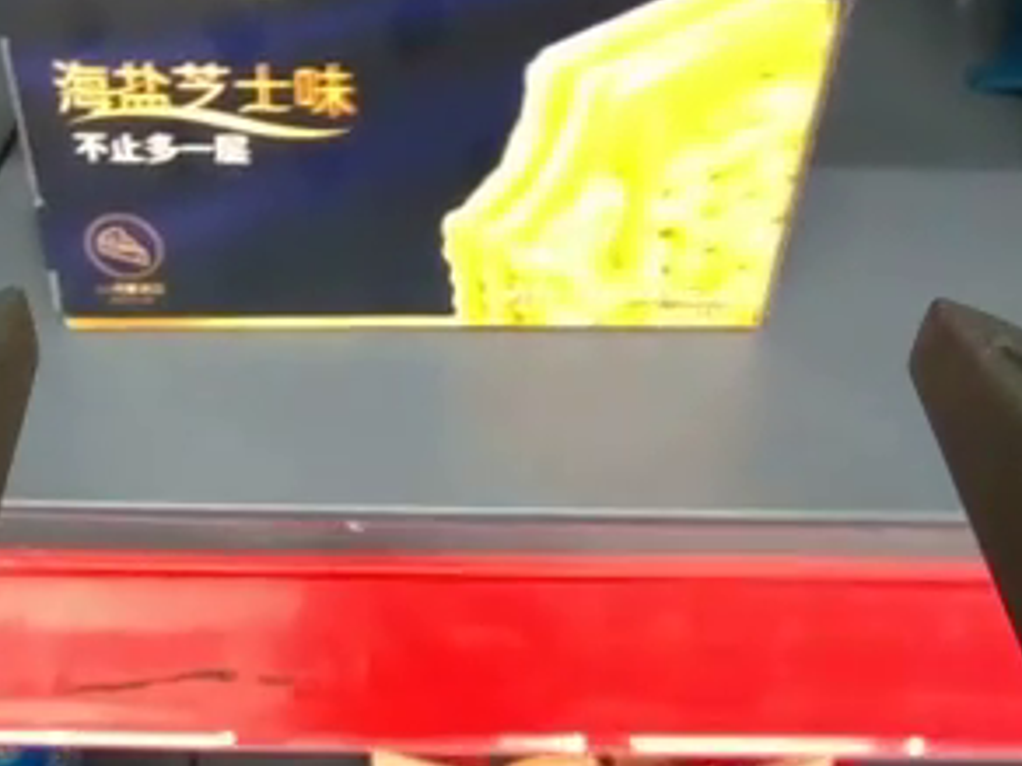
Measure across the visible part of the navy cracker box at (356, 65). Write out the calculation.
Actual size ≈ 16.6 cm
Edges: (7, 63), (826, 68)
Apparent size = √((826 - 7)² + (68 - 63)²) = 819 px
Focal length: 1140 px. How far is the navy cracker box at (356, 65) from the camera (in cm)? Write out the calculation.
Depth = focal length · actual size / apparent size = 1140 · 16.6 / 819 = 23.1 cm
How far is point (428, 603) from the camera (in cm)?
22.1
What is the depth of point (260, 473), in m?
0.233
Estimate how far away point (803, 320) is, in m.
0.274
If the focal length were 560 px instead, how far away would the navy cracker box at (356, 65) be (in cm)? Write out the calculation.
Depth = focal length · actual size / apparent size = 560 · 16.6 / 819 = 11.4 cm
